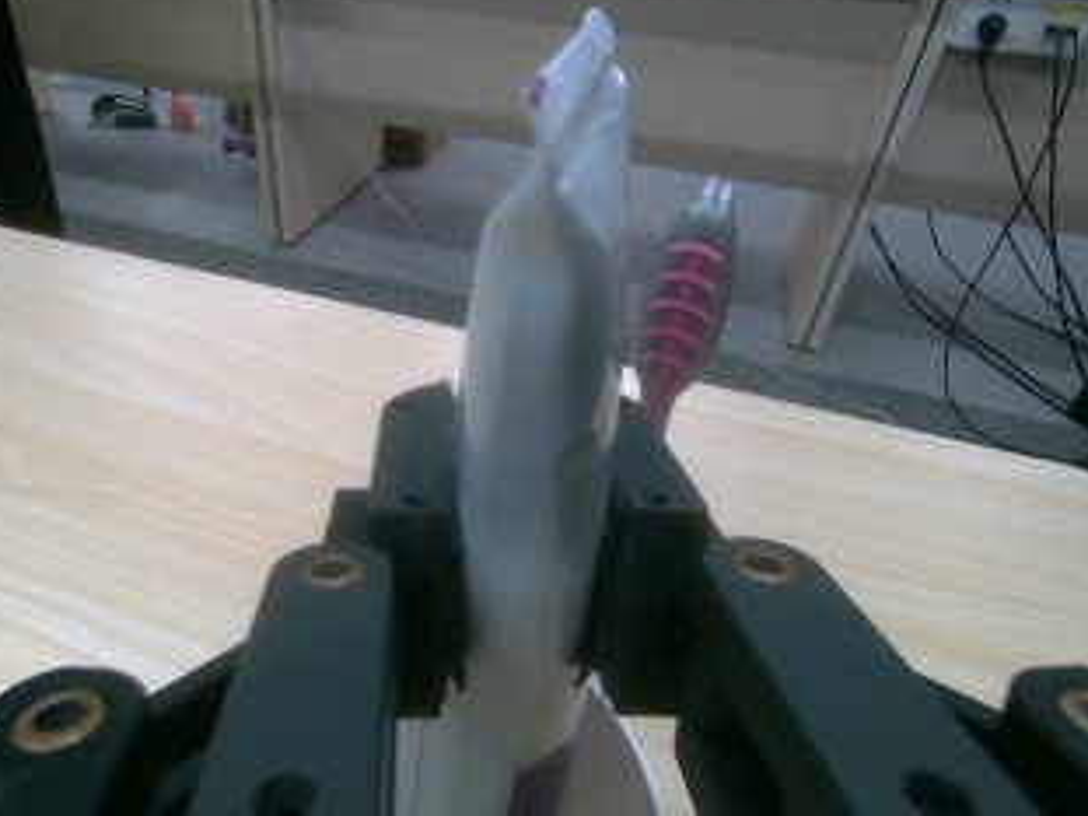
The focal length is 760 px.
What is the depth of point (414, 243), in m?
1.847
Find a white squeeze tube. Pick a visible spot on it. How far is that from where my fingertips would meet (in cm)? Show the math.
Where the fingertips would meet: at (497, 441), depth ≈ 11.2 cm
White squeeze tube: at (537, 390), depth ≈ 7.0 cm
Forward = object depth − fingertip depth = 7.0 − 11.2 = -4.2 cm
Right of the fingertips ≈ 0.0 cm
Down from the fingertips ≈ -0.7 cm
Straight-line distance = √(forward² + right² + down²) = √((-4.2)² + 0.0² + (-0.7)²) = 4.3 cm
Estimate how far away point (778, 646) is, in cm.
6.0
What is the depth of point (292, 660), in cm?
5.9
